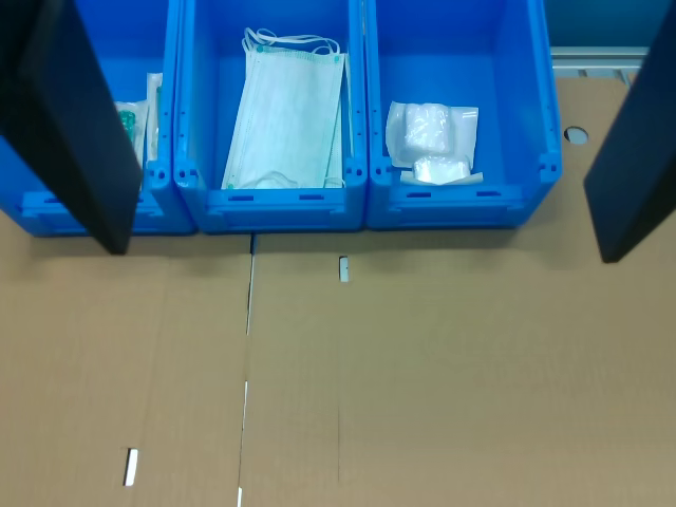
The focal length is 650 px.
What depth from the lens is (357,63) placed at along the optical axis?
21.04 inches

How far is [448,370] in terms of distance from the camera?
528 mm

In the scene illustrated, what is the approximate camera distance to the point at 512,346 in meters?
0.541

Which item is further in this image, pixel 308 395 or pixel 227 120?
pixel 227 120

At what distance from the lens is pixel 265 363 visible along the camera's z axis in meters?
0.529

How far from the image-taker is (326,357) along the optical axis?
53.3 cm

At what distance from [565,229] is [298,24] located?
0.325 m

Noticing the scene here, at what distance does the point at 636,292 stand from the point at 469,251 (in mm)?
146

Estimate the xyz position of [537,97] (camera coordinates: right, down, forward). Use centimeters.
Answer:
(16.0, -12.6, 53.5)

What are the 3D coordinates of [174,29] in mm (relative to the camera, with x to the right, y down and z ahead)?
(-138, -186, 547)

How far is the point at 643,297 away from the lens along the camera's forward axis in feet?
1.865

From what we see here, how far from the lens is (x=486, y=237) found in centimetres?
60.0

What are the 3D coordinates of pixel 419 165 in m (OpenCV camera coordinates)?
(0.070, -0.077, 0.578)

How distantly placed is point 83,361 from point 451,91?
42.4 centimetres

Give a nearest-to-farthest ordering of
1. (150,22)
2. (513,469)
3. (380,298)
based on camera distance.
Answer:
(513,469)
(380,298)
(150,22)

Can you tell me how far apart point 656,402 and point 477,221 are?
0.668 feet

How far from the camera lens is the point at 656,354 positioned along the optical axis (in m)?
0.539

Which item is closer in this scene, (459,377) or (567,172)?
(459,377)

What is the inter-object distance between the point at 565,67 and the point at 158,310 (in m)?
0.516

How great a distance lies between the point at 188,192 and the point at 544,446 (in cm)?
33.4

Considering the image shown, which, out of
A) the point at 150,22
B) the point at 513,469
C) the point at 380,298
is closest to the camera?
the point at 513,469

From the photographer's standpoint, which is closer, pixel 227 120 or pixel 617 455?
pixel 617 455

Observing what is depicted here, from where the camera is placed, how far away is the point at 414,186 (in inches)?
21.71
